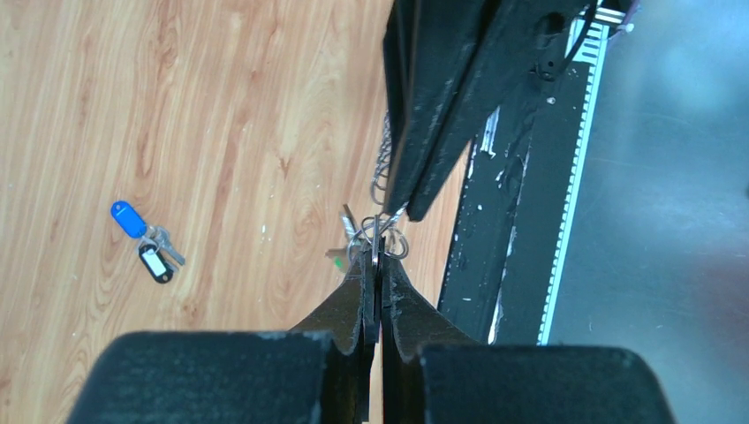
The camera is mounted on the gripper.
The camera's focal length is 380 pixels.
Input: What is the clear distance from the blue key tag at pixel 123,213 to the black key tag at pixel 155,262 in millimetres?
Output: 11 mm.
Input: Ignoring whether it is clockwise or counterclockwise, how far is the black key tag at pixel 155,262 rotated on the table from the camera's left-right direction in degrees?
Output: 59 degrees.
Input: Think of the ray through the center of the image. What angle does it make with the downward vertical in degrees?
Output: 2 degrees.
